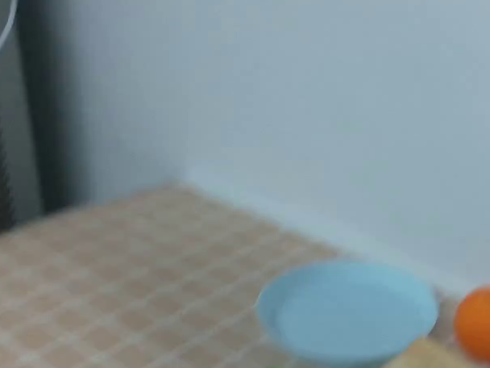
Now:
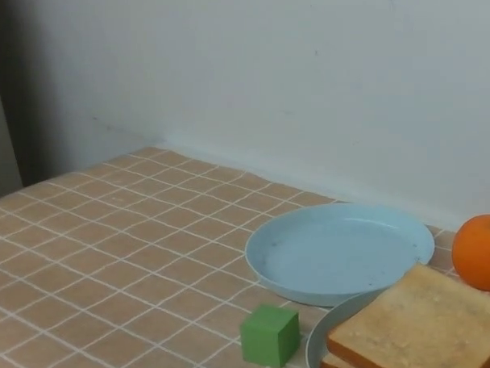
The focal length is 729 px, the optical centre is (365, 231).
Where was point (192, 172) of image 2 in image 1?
[209, 213]
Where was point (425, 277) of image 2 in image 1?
[428, 351]
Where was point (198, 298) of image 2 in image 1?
[208, 351]
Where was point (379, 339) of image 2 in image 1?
out of view
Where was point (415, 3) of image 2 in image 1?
[434, 78]
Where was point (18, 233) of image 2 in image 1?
[39, 270]
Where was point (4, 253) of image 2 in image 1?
[25, 291]
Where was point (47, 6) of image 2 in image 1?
[80, 39]
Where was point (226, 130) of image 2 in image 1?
[244, 174]
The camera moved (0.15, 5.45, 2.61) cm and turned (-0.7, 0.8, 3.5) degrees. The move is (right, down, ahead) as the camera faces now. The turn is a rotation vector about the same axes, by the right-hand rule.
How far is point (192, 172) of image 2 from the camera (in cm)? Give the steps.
Same point in image 1: (209, 213)
Lens distortion: small
Corrected for the turn = (209, 213) rotated by (0.7, -0.8, -3.5) degrees = (197, 214)
Disparity in y = 214 - 172 = 42 px
Pixels from centre = 214 - 231 = -17 px
Depth = (focal length × move down - pixels from centre × move ahead) / disparity = (729 × 5.45 - (-17) × 2.61) / 42 = (3973.05 - (-44.37)) / 42 = 4017.42 / 42 = 95.7 cm
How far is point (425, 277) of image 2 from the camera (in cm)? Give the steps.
Same point in image 1: (428, 351)
Lens distortion: small
Corrected for the turn = (428, 351) rotated by (0.7, -0.8, -3.5) degrees = (425, 338)
Disparity in y = 338 - 277 = 61 px
Pixels from centre = 338 - 231 = 107 px
Depth = (focal length × move down - pixels from centre × move ahead) / disparity = (729 × 5.45 - 107 × 2.61) / 61 = (3973.05 - 279.27) / 61 = 3693.78 / 61 = 60.6 cm
